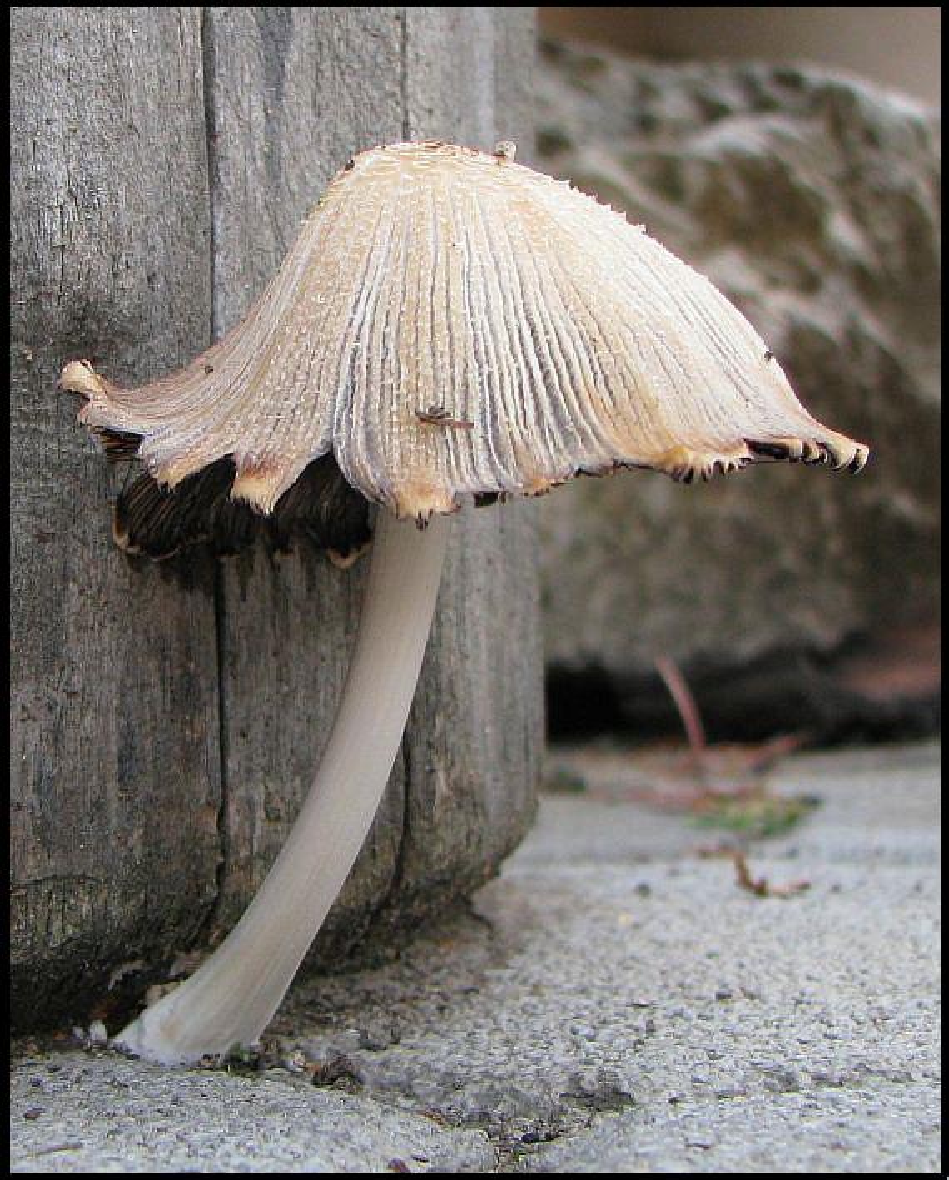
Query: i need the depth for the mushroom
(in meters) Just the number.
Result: 0.185
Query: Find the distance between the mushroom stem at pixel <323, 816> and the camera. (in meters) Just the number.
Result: 0.207
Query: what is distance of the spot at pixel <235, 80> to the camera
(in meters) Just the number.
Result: 0.226
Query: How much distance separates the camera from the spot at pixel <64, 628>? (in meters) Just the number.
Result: 0.212
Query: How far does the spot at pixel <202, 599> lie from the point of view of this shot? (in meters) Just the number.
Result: 0.222
